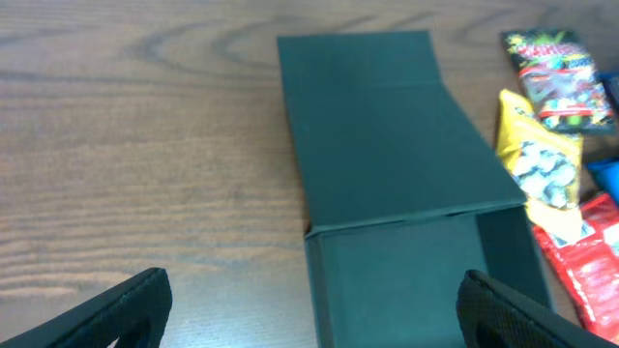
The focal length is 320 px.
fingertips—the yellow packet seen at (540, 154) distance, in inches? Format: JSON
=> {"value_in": 14.5}
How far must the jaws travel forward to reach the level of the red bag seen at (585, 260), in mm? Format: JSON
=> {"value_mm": 190}
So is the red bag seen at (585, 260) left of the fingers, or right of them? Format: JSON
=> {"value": "right"}
